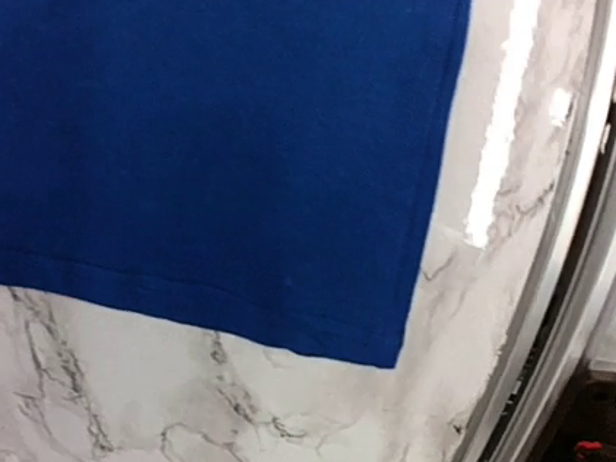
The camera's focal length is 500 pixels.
Input: Is point (218, 373) more in the foreground than point (199, 209)? True or false?
Output: False.
Input: Depth reading at point (583, 26)? (in millimetres)
Output: I'd estimate 157 mm.
Input: What distance separates point (199, 209) from point (583, 26)? (in millimetres)
Output: It's about 162 mm.
Input: Along the viewing direction, how far away is point (444, 120)? (in millimetres)
Output: Looks like 170 mm.
